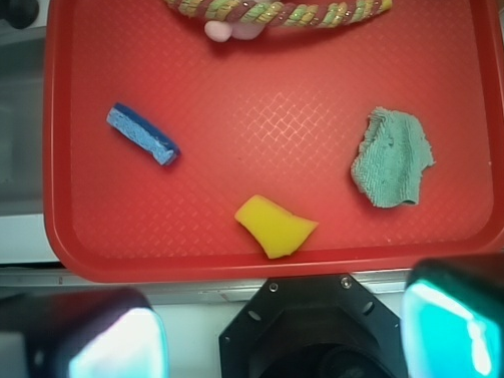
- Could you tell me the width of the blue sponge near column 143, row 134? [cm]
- 2.1 centimeters wide.
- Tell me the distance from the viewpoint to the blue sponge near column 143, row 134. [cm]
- Around 26.7 centimeters.
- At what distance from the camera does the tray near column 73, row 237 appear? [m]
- It's 0.273 meters away.
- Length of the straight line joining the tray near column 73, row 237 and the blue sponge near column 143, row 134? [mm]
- About 107 millimeters apart.
